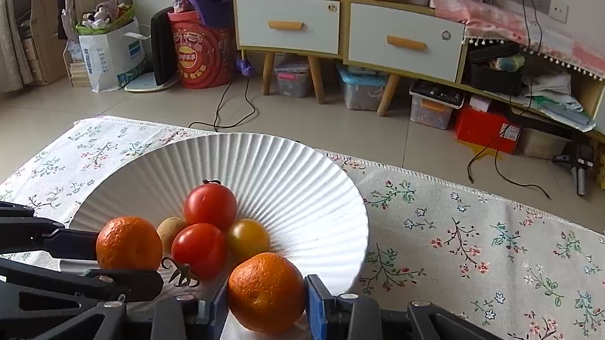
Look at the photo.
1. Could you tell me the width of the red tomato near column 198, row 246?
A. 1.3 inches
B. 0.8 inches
A.
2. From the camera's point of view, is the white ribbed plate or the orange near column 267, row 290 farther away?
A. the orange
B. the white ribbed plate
B.
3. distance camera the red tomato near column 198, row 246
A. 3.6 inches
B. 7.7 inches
B.
